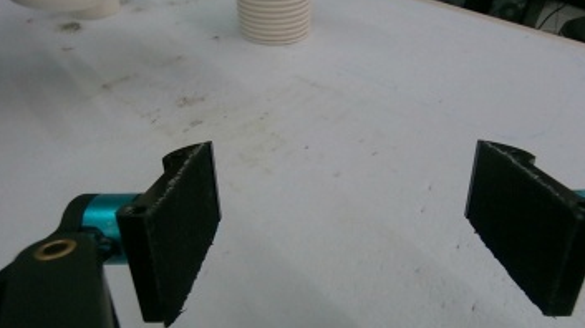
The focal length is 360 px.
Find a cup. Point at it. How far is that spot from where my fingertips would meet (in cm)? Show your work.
Where the fingertips would meet: pixel (342, 204), depth ≈ 11.2 cm
Cup: pixel (272, 5), depth ≈ 32.5 cm
Forward = object depth - fingertip depth = 32.5 - 11.2 = 21.3 cm
Right of the fingertips ≈ -4.7 cm
Down from the fingertips ≈ -16.7 cm
Distance = √(forward² + right² + down²) = √(21.3² + (-4.7)² + (-16.7)²) = 27.5 cm
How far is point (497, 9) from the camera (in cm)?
151.2
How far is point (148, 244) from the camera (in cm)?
6.9
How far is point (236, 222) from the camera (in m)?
0.193
